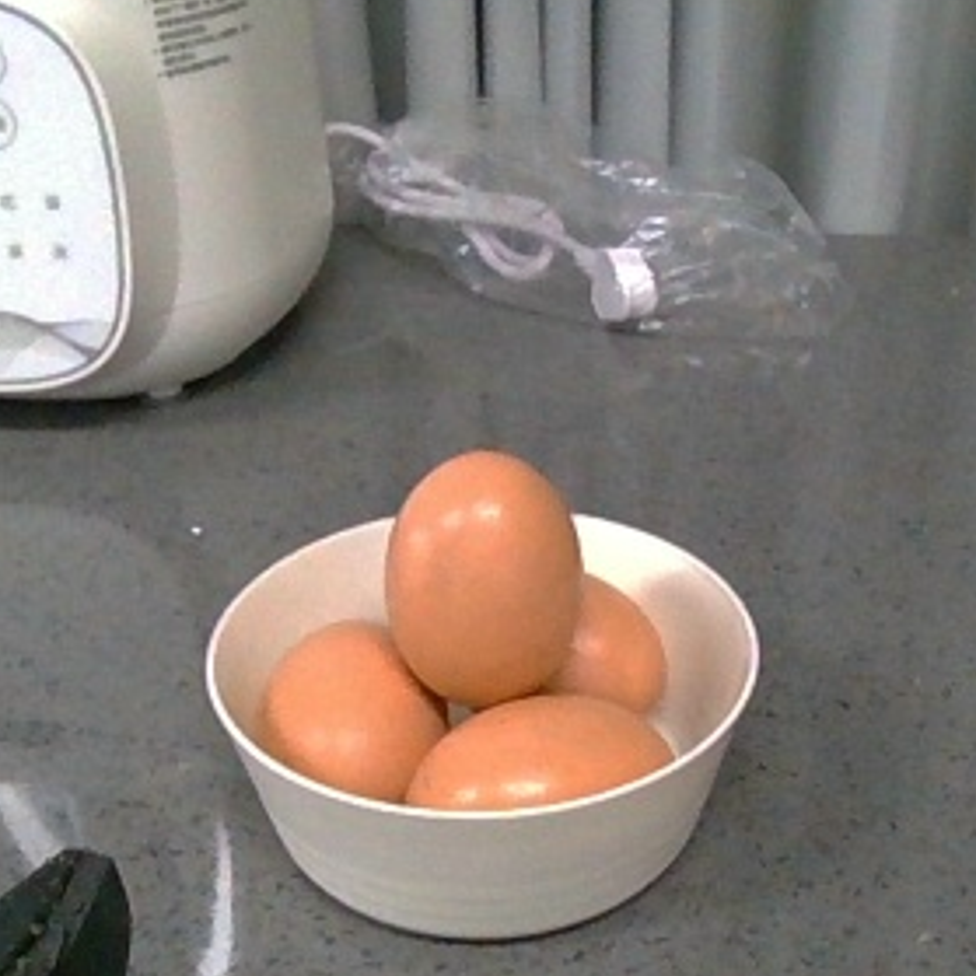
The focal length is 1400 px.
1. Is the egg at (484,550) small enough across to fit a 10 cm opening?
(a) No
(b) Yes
(b) Yes
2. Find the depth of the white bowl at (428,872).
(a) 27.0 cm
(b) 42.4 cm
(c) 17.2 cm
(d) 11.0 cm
(a) 27.0 cm
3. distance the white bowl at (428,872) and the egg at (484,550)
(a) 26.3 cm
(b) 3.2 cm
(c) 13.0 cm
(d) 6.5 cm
(d) 6.5 cm
